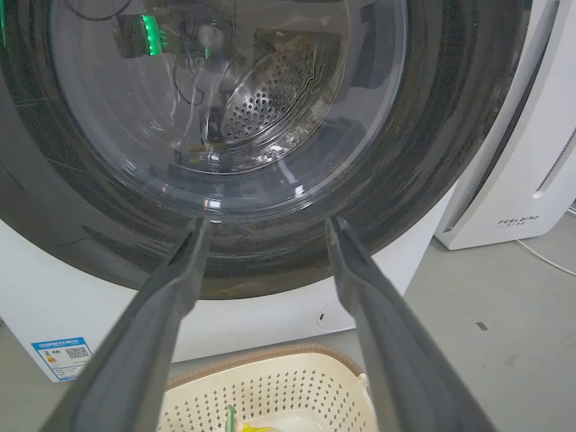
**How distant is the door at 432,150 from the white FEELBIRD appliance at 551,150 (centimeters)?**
56.2 centimeters

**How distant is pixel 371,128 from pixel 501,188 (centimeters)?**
55.0 centimeters

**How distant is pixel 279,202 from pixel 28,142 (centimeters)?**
24.5 centimeters

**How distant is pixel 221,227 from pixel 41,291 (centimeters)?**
23.0 centimeters

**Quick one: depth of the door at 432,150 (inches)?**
12.1 inches

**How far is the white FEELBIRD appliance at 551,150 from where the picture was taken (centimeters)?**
65.1 centimeters

